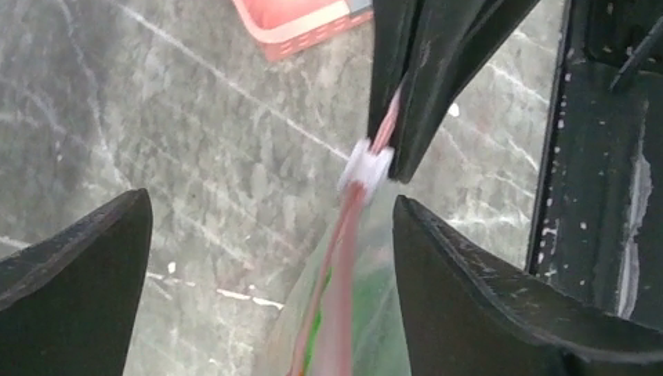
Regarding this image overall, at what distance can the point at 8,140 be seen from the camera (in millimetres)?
445

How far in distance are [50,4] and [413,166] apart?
1.351 ft

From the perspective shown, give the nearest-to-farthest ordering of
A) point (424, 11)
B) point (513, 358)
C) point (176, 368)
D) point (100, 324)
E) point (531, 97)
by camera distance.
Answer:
1. point (513, 358)
2. point (100, 324)
3. point (424, 11)
4. point (176, 368)
5. point (531, 97)

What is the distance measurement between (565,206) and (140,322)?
0.33 m

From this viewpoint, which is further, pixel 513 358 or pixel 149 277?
pixel 149 277

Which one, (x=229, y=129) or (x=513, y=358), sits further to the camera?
(x=229, y=129)

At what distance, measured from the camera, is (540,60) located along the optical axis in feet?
1.55

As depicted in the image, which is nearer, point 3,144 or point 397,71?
point 397,71

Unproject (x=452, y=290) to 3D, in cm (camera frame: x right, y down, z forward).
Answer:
(1.9, 1.6, 9.7)

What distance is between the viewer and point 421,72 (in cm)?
14.4

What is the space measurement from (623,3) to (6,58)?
1.609 feet

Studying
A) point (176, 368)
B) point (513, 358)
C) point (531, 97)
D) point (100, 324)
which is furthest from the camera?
point (531, 97)

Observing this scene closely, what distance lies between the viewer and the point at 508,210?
46.0cm

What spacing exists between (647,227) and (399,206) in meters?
0.39

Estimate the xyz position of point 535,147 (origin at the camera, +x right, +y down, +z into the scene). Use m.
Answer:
(0.155, -0.032, 0.465)

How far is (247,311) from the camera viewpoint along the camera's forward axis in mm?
443

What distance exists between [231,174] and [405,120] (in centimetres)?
31.6

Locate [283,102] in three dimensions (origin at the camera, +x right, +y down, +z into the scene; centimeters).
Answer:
(-3.8, -6.6, 45.9)

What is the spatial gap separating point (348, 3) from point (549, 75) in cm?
18.0

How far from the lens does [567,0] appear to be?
0.48 metres

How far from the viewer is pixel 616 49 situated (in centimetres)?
46.9

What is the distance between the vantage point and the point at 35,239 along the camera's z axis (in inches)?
17.29

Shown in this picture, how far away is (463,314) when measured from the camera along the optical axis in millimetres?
91
